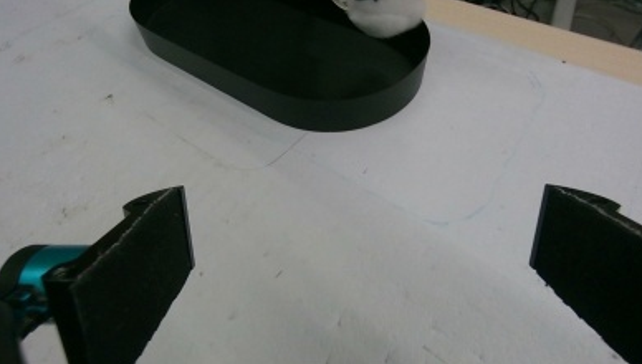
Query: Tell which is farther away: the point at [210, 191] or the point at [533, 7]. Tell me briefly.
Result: It's the point at [533, 7].
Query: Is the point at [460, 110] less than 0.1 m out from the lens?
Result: No
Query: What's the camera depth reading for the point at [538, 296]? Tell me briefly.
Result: Maybe 0.184 m.
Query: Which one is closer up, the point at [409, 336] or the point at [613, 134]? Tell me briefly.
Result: Looks like the point at [409, 336].
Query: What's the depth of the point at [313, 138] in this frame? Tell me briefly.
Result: Its depth is about 0.260 m.
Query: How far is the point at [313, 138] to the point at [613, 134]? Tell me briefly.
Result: 0.210 m
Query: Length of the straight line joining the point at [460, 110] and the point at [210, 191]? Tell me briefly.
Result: I get 0.190 m.
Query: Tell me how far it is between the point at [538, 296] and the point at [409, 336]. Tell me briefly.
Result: The distance is about 0.072 m.
